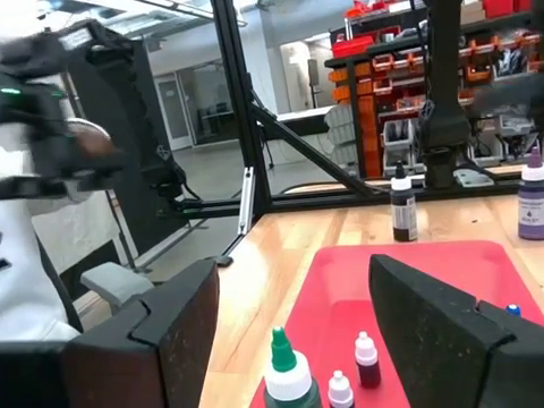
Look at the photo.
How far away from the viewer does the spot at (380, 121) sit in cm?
Approx. 206 cm

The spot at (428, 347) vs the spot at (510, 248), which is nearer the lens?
The spot at (428, 347)

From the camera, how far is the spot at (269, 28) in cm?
Approx. 357 cm

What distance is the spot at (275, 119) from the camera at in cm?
Approx. 69 cm

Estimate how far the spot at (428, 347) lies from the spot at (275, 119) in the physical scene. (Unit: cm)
Approx. 65 cm

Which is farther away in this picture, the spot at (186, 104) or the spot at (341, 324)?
The spot at (186, 104)

